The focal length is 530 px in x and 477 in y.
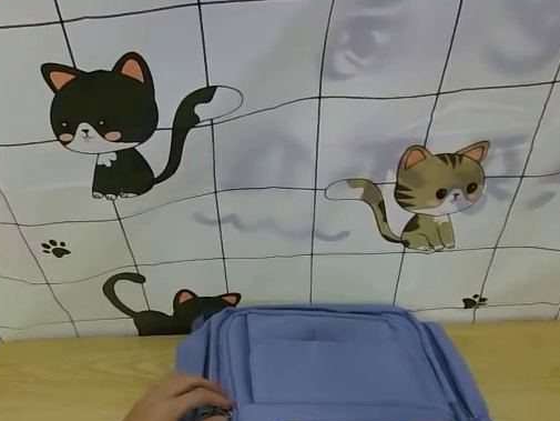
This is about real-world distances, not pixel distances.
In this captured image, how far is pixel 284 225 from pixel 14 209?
12.57 inches

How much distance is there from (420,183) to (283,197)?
16.0 cm

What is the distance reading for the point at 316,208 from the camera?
0.659 metres

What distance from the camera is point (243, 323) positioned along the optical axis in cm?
64.8

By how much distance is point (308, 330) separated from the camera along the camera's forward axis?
623 mm

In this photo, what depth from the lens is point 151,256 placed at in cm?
68.3

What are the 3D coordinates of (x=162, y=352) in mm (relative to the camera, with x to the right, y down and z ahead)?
(-177, 238, 764)

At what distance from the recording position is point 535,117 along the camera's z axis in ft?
1.992

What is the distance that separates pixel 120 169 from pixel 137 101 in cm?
8.4

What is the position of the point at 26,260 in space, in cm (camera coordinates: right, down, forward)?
(-31.3, 6.8, 62.2)

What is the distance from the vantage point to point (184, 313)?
2.465ft

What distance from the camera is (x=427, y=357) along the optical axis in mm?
644

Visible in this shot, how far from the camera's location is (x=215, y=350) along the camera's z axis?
2.119 feet

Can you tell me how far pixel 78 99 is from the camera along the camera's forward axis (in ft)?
1.635

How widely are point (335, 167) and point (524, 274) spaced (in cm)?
33.7

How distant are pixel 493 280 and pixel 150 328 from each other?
0.497 metres

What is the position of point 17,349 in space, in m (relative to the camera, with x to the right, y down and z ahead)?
(-0.394, 0.230, 0.739)
